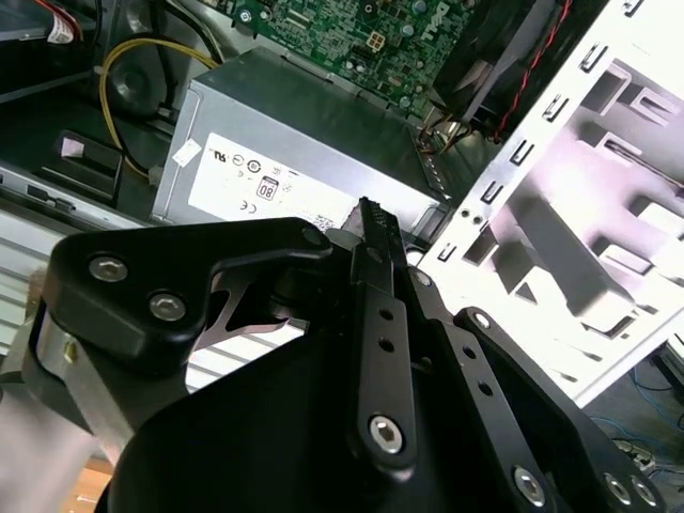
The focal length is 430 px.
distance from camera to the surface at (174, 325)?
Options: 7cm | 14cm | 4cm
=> 7cm
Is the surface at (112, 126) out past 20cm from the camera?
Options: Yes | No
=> Yes
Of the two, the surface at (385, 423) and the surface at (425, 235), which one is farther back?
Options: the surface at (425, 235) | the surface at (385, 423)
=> the surface at (425, 235)
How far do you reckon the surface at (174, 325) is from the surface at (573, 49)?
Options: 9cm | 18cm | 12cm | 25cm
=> 18cm
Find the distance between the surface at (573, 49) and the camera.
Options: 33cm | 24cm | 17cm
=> 17cm
